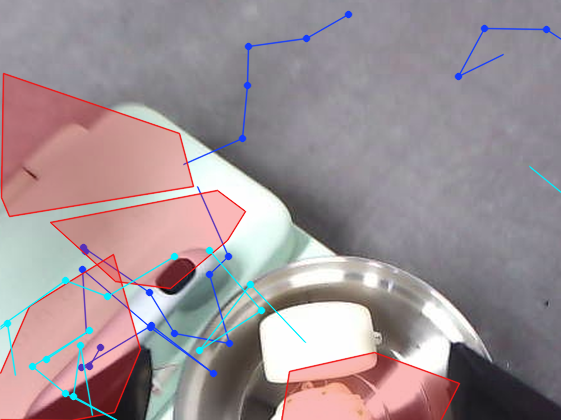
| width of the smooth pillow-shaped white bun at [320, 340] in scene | 0.040 m |
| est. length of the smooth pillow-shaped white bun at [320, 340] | 0.064 m |
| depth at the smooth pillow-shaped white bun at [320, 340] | 0.298 m |
